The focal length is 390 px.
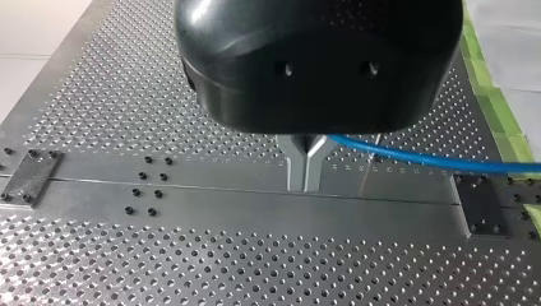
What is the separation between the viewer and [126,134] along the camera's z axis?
2.007 ft

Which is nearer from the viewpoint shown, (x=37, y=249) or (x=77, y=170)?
(x=37, y=249)

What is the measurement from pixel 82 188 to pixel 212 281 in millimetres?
236

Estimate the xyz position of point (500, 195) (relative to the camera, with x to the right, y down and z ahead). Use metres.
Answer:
(0.317, 0.043, 0.546)

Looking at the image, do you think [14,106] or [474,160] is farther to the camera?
[14,106]

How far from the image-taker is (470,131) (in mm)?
627

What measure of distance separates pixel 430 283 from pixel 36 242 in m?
0.486

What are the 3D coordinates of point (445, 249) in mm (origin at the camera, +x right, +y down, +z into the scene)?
(216, 106, 491)

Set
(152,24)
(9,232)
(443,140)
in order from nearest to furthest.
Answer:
(9,232)
(443,140)
(152,24)

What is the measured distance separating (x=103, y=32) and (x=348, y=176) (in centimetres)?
58.9

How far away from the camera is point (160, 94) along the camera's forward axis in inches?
26.54

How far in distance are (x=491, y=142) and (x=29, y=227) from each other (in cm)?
67.7

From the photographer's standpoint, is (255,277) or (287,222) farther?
(287,222)

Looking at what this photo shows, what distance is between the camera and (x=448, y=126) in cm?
63.3

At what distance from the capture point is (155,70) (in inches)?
28.28

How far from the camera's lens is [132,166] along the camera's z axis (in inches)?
22.40

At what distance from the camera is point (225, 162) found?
22.72 inches

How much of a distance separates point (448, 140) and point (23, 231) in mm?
619

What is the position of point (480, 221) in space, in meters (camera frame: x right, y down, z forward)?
(0.271, 0.074, 0.513)

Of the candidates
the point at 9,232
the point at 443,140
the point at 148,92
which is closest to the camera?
the point at 9,232

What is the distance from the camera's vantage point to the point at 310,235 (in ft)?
1.643

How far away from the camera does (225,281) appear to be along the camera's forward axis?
1.504 ft

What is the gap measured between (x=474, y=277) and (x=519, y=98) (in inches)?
15.07
